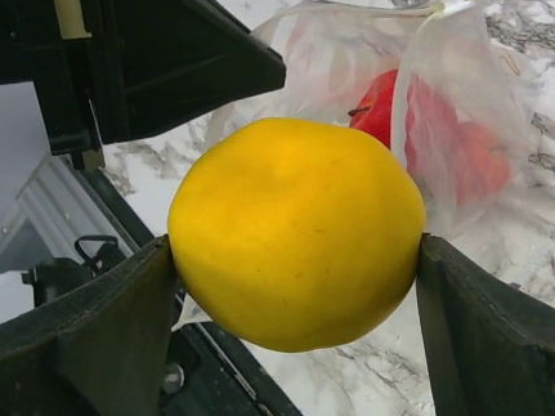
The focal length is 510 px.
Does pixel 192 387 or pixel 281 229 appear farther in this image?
pixel 192 387

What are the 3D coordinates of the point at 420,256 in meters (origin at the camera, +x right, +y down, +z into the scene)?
(0.039, 0.013, 0.135)

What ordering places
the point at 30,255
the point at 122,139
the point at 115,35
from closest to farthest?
1. the point at 115,35
2. the point at 122,139
3. the point at 30,255

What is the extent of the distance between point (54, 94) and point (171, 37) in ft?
0.16

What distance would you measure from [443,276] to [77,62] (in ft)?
0.43

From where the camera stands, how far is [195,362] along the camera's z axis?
53.5 centimetres

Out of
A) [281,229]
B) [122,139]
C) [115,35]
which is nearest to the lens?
[281,229]

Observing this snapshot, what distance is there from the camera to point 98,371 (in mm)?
89

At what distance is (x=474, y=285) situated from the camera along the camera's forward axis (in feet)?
0.32

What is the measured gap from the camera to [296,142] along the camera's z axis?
13.9cm

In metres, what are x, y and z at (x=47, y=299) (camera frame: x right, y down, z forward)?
(-0.199, 0.079, 0.461)

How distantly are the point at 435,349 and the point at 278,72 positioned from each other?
0.15 meters

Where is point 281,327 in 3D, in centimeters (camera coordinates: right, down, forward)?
(0.1, 3.0, 12.8)

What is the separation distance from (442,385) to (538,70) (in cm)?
38.7

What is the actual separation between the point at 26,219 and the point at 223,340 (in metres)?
0.38

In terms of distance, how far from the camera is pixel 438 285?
0.11m

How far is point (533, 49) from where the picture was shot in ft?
1.36

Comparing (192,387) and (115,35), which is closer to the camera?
(115,35)

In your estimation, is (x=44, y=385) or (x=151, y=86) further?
(x=151, y=86)

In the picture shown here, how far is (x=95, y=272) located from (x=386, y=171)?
1.787 feet

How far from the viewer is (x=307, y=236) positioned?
0.12 m

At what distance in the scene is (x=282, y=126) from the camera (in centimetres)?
14.7

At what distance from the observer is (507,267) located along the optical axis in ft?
1.30
